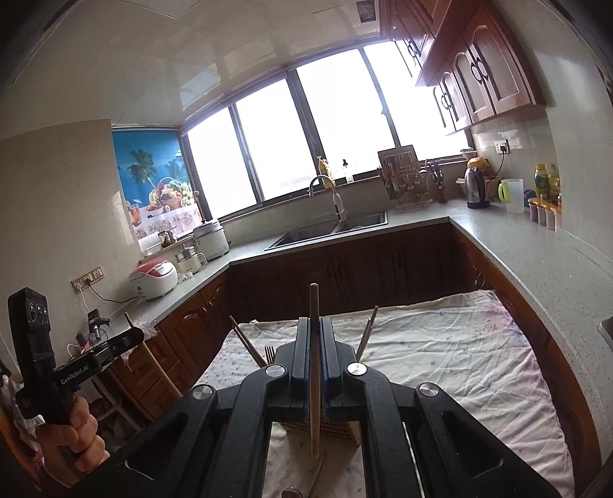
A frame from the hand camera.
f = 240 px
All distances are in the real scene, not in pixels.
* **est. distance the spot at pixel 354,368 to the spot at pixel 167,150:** 2.6 meters
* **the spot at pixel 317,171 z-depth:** 1.9 meters
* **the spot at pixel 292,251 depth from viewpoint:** 1.4 meters
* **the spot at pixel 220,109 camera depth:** 1.9 meters
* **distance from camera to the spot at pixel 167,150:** 1.9 meters
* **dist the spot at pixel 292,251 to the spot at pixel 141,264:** 1.2 meters
